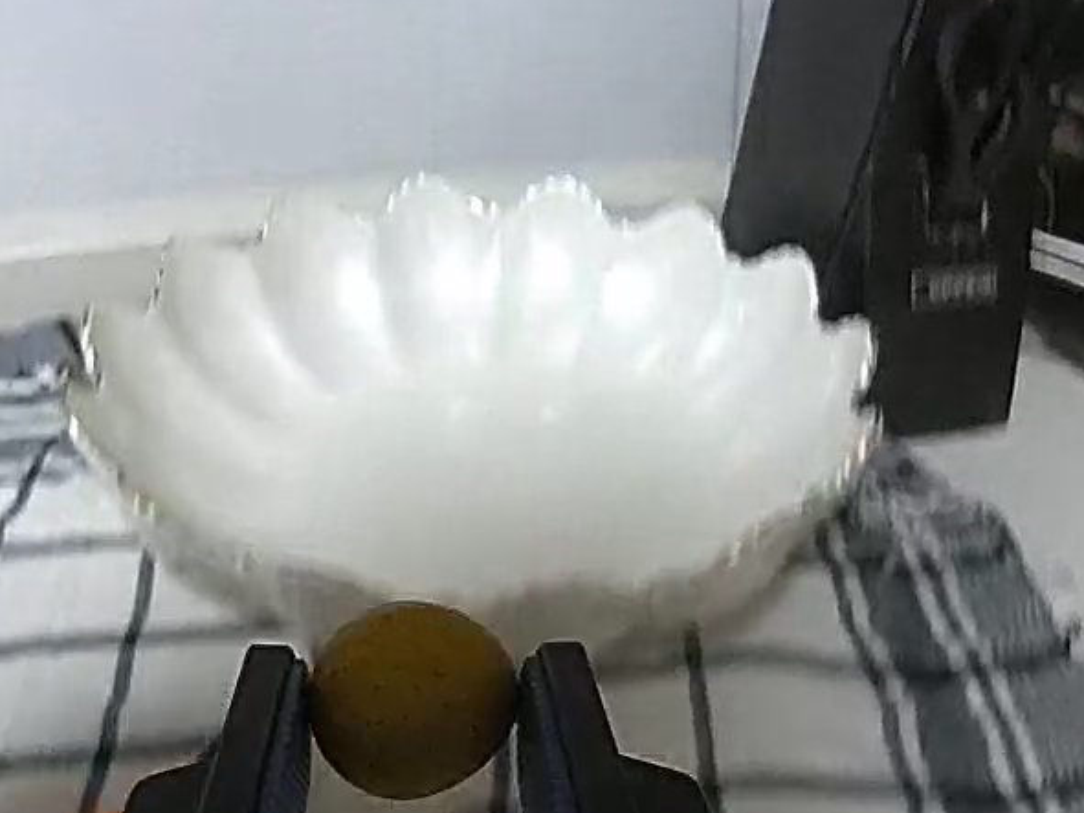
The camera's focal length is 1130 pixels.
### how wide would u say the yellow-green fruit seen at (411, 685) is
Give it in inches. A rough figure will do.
1

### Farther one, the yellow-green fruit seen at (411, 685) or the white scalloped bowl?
white scalloped bowl

